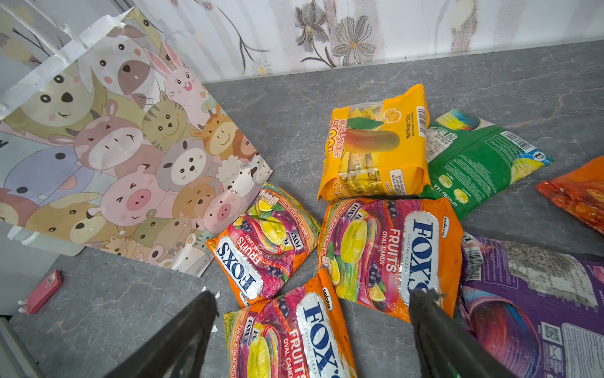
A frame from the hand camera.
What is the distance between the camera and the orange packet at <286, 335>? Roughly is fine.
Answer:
0.24 meters
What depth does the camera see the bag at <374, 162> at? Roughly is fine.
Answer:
0.26 meters
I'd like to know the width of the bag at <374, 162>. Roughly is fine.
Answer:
0.13 meters
